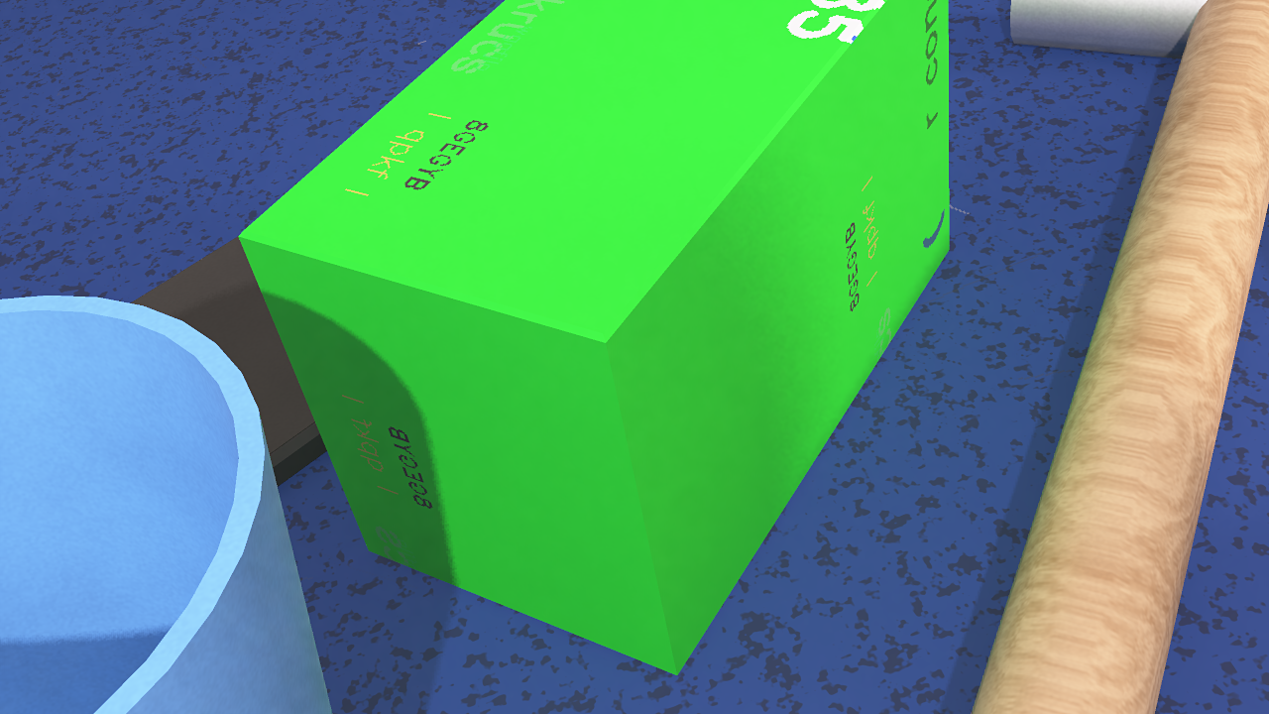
Out of the surface at 951,54 and the box located at 613,291, the one further from the camera is the surface at 951,54.
The distance separating the surface at 434,367 and the box located at 613,291 is roughly 3.6 centimetres.
From the viewpoint of this photo, the surface at 158,506 is 20.8 centimetres away.
Between the surface at 924,183 and the surface at 508,422, the distance is 11.4 centimetres.
The picture puts the surface at 508,422 at a depth of 22.2 centimetres.
The camera is separated from the surface at 924,183 by 29.3 centimetres.
Relative to the camera, the surface at 715,520 sits at a depth of 24.4 centimetres.
